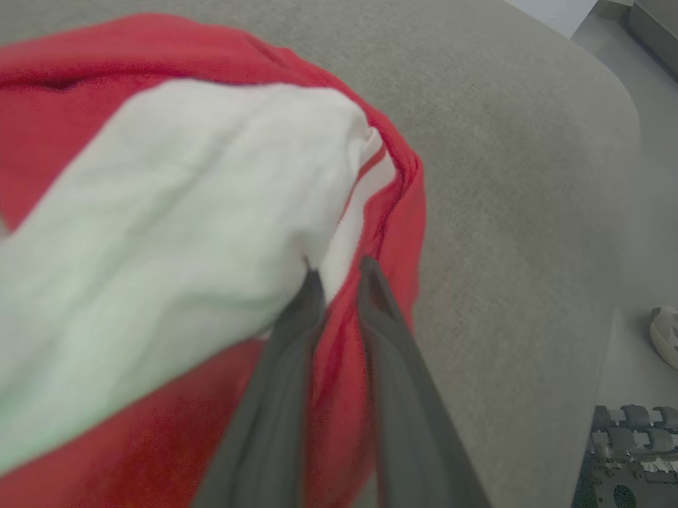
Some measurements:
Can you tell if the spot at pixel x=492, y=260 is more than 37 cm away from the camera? no
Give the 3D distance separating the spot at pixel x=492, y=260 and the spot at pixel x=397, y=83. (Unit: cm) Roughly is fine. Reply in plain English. As the crow flies, the spot at pixel x=492, y=260 to the spot at pixel x=397, y=83 is 12 cm.
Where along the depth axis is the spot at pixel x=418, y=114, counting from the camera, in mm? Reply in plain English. The spot at pixel x=418, y=114 lies at roughly 199 mm from the camera.
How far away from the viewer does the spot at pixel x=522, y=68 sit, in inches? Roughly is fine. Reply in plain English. The estimated depth of the spot at pixel x=522, y=68 from the camera is 10 in.
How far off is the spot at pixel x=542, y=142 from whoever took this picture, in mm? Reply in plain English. The range from the camera to the spot at pixel x=542, y=142 is 216 mm.
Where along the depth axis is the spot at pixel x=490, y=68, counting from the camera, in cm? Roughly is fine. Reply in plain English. The spot at pixel x=490, y=68 sits 25 cm from the camera.
